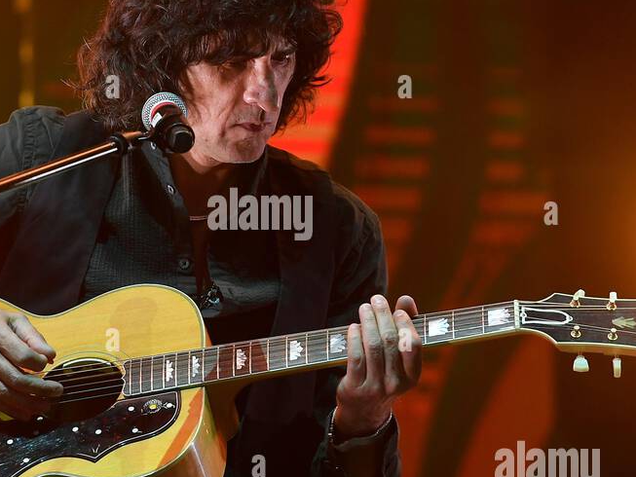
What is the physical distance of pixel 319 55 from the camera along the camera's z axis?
21.8ft

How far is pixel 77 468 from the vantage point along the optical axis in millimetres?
5170

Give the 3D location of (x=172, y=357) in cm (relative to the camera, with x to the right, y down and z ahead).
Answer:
(-31, 25, 548)

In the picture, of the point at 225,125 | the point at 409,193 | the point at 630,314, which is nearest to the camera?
the point at 630,314

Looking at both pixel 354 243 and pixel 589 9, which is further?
pixel 589 9

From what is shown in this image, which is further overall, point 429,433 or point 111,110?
point 429,433

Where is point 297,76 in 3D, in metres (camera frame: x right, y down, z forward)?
(-0.05, -0.42, 6.69)

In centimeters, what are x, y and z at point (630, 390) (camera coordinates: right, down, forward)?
(97, 47, 801)

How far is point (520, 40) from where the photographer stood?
26.4 feet

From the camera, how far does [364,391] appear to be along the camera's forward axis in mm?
5501

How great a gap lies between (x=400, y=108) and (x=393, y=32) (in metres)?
0.23

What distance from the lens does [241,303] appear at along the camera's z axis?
19.9ft

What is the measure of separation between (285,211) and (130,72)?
0.60m

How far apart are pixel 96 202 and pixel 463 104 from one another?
222cm

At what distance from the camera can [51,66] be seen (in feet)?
24.7

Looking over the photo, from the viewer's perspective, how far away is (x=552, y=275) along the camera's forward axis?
315 inches

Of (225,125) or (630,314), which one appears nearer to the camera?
(630,314)

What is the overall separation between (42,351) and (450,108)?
2.91m

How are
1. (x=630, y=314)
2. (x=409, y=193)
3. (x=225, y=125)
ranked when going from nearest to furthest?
1. (x=630, y=314)
2. (x=225, y=125)
3. (x=409, y=193)

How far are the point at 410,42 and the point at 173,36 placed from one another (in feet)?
5.62

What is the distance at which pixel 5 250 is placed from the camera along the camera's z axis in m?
6.21

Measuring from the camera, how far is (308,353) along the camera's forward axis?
5.50 metres

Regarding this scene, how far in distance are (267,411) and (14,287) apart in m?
0.65
